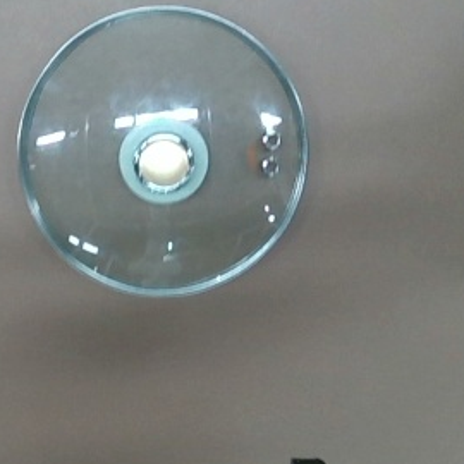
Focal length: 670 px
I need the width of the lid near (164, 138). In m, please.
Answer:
Around 0.238 m across.
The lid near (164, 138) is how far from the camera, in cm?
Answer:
I'd say 53.7 cm.
